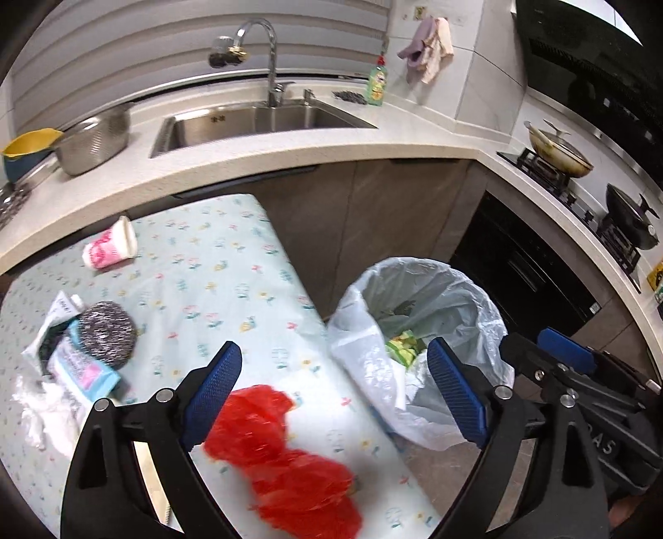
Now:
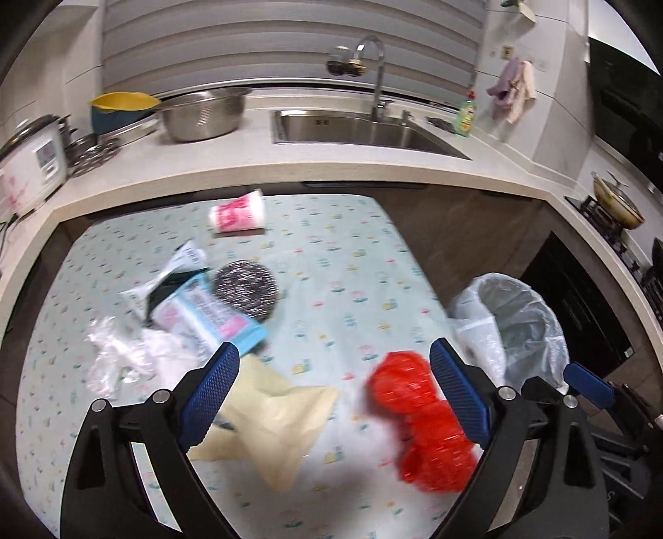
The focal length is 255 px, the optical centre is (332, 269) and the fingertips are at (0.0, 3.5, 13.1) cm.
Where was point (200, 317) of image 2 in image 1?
[66, 370]
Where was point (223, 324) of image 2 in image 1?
[82, 374]
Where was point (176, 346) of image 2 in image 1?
[58, 399]
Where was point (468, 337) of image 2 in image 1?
[343, 355]
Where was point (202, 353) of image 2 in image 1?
[73, 403]
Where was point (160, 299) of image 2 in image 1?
[50, 352]
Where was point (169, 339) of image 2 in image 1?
[56, 392]
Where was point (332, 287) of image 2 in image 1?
[188, 313]
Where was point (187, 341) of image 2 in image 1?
[64, 392]
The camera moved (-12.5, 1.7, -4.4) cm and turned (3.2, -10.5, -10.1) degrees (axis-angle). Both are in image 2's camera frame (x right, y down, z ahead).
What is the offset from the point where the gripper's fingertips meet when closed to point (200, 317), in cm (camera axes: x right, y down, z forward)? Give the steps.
Same point in image 1: (66, 370)
Lens distortion: too large to triangulate
Depth ~ 21.5 cm
Right of the camera ~ -12.4 cm
Down from the camera ~ 4.6 cm
From the fingertips = (right, down, depth) - fingertips = (-12.4, 4.6, 21.5) - (0.0, 3.5, 13.1) = (-12.4, 1.1, 8.4) cm
Between the fingers? no
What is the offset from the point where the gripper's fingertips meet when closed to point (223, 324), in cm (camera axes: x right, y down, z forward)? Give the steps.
Same point in image 1: (82, 374)
Lens distortion: too large to triangulate
Depth ~ 22.0 cm
Right of the camera ~ -10.2 cm
Down from the camera ~ 5.1 cm
From the fingertips = (right, down, depth) - fingertips = (-10.2, 5.1, 22.0) - (0.0, 3.5, 13.1) = (-10.2, 1.6, 8.9) cm
Between the fingers? no
